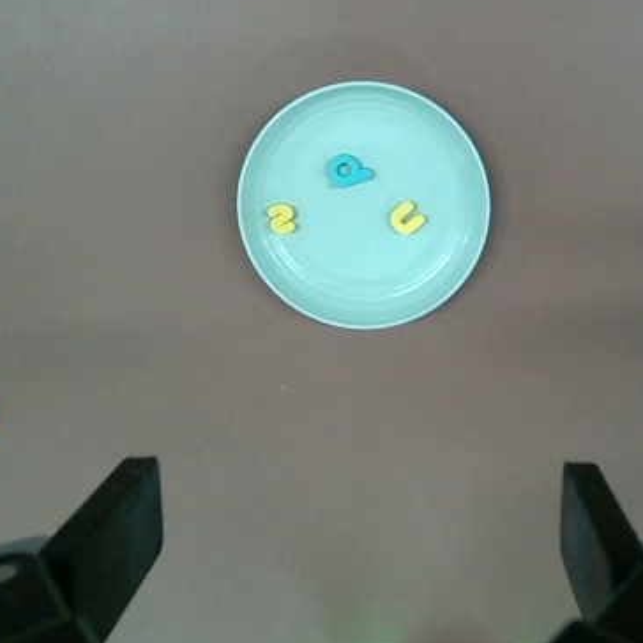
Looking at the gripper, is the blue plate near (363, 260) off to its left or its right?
left

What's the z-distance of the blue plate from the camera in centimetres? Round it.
57

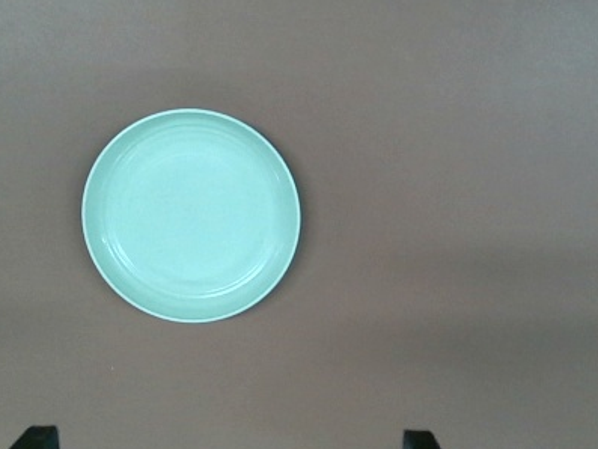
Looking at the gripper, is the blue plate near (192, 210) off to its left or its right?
left

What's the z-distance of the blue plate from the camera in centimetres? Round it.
55

